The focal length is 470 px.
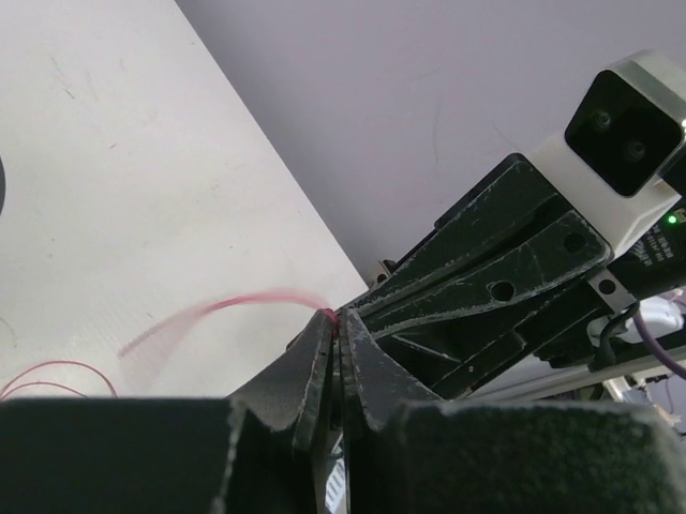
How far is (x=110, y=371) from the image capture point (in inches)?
15.97

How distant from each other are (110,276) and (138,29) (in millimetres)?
386

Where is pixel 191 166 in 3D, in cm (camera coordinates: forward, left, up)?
(59.6, 19.4, 11.6)

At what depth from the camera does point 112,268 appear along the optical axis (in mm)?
450

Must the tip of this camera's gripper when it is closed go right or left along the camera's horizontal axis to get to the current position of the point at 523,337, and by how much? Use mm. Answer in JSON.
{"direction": "right", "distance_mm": 83}

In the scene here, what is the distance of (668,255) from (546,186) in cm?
11.6

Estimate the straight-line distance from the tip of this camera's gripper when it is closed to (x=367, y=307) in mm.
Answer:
24

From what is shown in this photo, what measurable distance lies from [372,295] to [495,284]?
0.163 feet

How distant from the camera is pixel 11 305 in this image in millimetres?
368

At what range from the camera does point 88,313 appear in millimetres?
413

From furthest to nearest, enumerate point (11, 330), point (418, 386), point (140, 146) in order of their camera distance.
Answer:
1. point (140, 146)
2. point (11, 330)
3. point (418, 386)

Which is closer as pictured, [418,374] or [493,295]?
[493,295]

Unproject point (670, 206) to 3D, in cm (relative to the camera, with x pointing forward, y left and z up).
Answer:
(19.4, -13.8, 2.1)

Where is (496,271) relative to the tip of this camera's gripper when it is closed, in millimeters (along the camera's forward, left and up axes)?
(33, -62, 14)

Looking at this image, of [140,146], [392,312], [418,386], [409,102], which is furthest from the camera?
[409,102]

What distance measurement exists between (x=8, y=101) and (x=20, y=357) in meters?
0.253

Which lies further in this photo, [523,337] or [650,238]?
[650,238]

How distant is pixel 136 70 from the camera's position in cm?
59.7

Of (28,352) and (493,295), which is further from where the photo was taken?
(28,352)

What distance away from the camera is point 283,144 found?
0.788 metres

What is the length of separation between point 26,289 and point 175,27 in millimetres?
492

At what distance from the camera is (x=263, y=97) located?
767mm

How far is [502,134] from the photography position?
2.191 feet

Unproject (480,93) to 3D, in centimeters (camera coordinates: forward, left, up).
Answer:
(65.5, -19.4, 23.0)

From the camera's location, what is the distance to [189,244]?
0.537 metres

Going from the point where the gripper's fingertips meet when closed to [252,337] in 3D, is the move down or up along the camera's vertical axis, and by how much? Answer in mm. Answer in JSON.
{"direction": "down", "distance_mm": 75}

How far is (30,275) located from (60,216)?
69 millimetres
